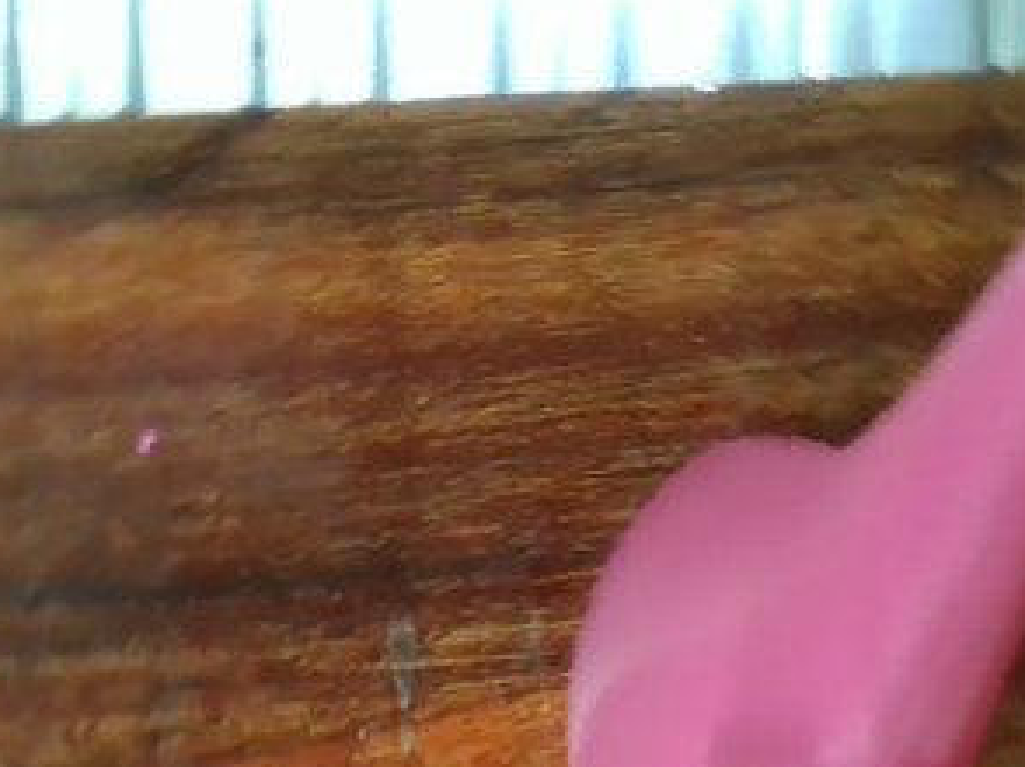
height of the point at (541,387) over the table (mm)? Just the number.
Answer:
0
